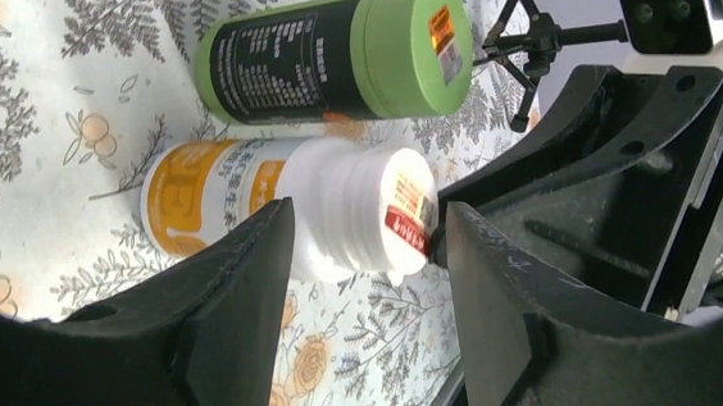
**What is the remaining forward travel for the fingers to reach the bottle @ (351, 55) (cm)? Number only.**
6

